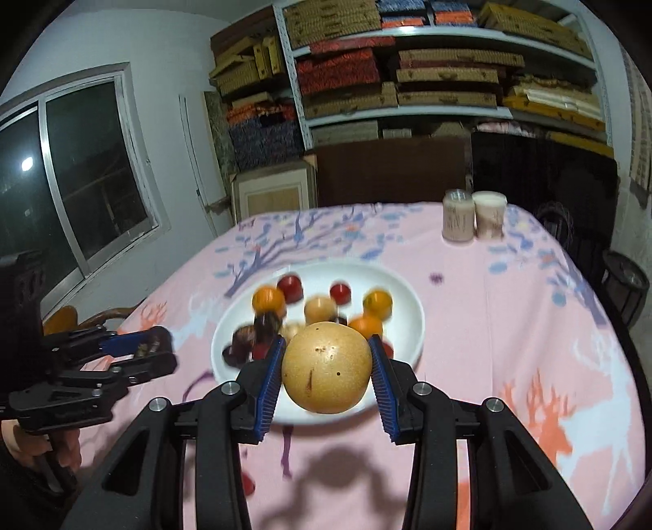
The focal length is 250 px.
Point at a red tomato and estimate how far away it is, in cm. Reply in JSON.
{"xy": [288, 284], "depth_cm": 34.7}
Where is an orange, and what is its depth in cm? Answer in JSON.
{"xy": [268, 299], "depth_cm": 32.0}
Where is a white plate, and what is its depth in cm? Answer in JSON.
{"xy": [404, 330], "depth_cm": 27.2}
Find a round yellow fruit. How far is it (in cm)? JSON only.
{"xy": [327, 361], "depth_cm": 9.5}
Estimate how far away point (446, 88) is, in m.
0.893
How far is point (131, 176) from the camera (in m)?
1.035
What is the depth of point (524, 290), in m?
0.284
